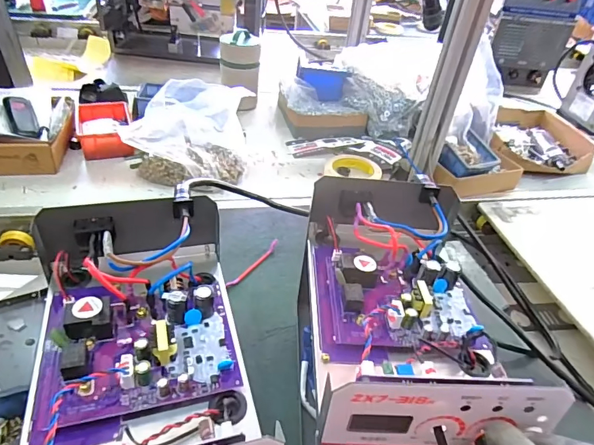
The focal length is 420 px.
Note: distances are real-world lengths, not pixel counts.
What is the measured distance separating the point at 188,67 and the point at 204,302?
3.948ft

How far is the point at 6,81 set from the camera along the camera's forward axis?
2.718 feet

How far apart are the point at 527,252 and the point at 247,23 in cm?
101.7

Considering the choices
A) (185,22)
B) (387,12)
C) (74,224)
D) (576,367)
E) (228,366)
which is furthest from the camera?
(387,12)

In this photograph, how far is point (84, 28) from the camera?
148.3cm

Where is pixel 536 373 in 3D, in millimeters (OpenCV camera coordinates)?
(284, 179, 510)

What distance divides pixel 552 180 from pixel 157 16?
1.149 meters

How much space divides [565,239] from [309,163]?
794mm

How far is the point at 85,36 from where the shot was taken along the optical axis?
4.789 ft

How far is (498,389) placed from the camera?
260 millimetres

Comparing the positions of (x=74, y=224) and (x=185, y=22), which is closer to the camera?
(x=74, y=224)

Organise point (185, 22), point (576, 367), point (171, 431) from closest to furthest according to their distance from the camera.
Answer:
1. point (171, 431)
2. point (576, 367)
3. point (185, 22)

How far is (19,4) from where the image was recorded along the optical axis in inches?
60.19

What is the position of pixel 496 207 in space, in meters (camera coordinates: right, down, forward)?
(0.373, -0.028, 0.802)

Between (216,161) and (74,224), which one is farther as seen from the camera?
(216,161)

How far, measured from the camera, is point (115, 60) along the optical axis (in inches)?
49.20

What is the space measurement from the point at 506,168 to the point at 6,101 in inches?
38.55

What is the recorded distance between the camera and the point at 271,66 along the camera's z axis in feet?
4.211

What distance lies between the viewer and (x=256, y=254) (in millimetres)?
618

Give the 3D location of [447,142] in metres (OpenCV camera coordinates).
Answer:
(0.281, -0.149, 0.799)

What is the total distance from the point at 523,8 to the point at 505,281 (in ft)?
3.192

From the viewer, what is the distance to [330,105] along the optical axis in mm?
948
